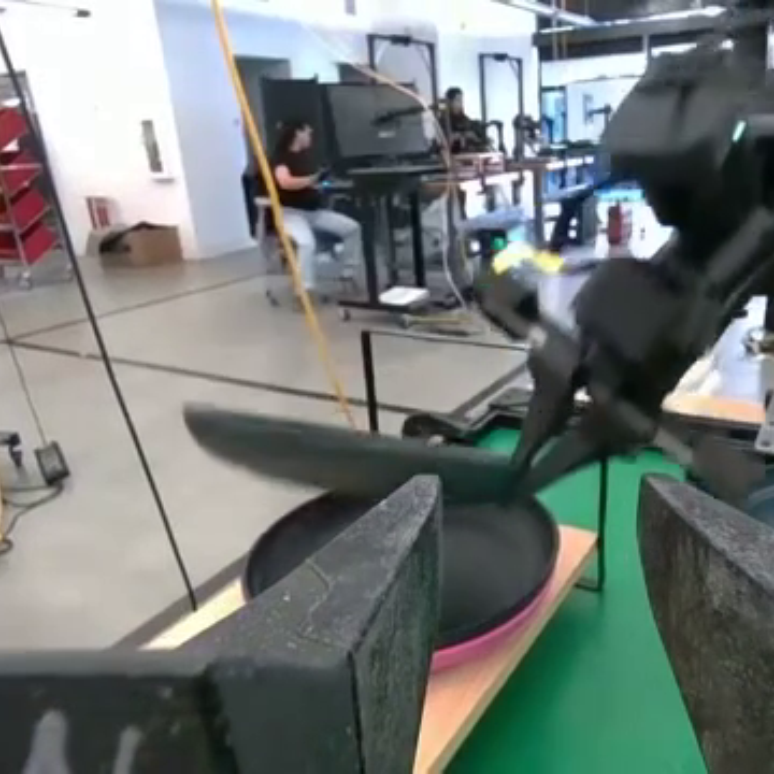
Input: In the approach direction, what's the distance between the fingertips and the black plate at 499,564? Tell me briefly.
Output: It's 280 mm.
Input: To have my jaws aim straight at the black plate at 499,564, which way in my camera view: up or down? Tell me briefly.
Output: Move the hand down.
